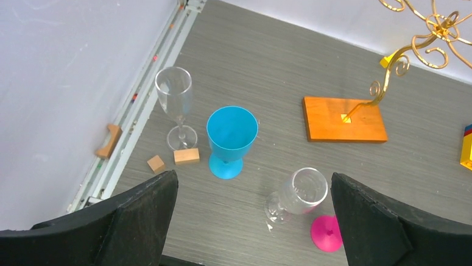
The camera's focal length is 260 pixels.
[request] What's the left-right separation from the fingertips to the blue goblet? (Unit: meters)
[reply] left by 0.043 m
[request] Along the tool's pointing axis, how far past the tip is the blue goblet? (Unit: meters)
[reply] 0.254 m
